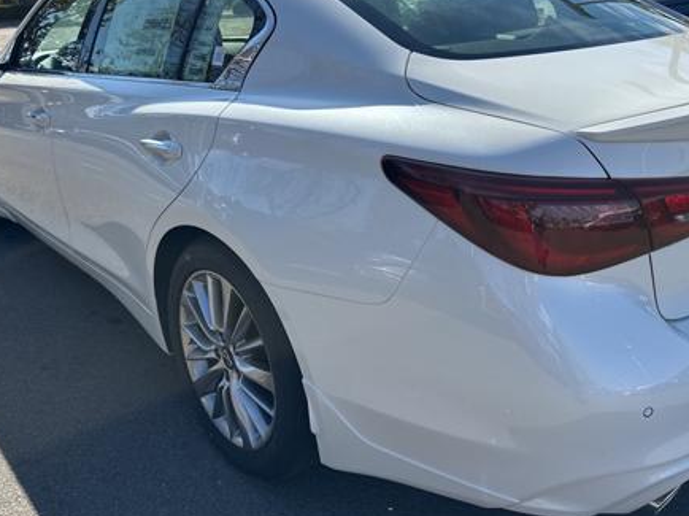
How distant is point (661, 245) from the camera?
1758 millimetres

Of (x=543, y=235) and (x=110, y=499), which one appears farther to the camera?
(x=110, y=499)

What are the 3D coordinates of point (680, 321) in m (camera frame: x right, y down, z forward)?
(0.74, 0.14, 1.82)

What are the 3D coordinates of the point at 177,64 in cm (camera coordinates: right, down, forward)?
(-58, -67, 275)

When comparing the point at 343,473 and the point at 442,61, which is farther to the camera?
the point at 343,473

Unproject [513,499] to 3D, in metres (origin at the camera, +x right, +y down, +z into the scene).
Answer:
(0.38, 0.54, 1.85)

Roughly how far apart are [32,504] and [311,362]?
3.78ft

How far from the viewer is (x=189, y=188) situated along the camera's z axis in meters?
2.43

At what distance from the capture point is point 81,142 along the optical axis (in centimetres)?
308

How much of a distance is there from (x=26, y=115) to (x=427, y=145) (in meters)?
2.45

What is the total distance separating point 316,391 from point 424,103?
81 cm

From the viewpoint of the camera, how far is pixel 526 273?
1688 millimetres

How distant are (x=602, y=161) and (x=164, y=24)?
5.94ft

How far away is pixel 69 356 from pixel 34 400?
0.36 m

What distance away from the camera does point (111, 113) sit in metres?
2.87

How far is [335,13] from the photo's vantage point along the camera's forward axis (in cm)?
228

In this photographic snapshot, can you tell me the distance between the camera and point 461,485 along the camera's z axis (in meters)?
1.92

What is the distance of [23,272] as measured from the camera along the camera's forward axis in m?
4.50

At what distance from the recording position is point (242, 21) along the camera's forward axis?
2516mm

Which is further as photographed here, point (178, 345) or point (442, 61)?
point (178, 345)

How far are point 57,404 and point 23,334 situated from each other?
74 cm

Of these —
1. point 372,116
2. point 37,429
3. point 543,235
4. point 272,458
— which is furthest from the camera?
point 37,429

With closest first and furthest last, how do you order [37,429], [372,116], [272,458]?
1. [372,116]
2. [272,458]
3. [37,429]
